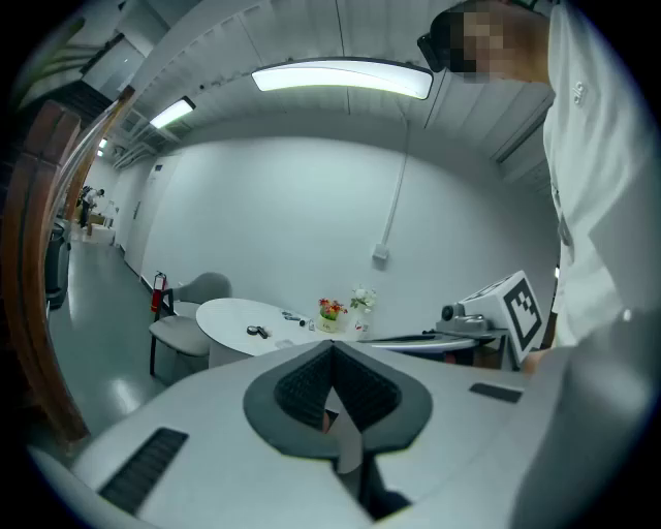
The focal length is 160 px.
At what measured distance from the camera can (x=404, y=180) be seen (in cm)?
102.9

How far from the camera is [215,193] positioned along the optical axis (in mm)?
1304

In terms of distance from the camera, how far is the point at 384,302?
975mm

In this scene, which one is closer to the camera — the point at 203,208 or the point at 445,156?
the point at 445,156

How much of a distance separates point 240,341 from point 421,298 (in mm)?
1057

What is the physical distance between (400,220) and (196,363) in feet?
6.357

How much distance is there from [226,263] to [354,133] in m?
1.589

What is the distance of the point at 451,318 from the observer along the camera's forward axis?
15.0cm

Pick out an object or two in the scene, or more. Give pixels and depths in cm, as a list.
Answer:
- point (332, 351): 9.9 cm

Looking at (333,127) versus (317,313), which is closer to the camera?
(317,313)

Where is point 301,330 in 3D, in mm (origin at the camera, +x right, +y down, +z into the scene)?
(-157, 375, 823)

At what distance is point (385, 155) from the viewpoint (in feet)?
3.504

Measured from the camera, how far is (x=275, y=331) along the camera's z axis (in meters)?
0.703

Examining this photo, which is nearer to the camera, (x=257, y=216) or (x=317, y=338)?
(x=317, y=338)

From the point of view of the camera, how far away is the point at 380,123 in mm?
1104

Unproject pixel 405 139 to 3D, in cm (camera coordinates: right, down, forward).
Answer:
(65.8, -106.6, 105.6)

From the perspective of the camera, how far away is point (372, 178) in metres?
1.066

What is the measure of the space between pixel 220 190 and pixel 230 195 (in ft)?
0.627
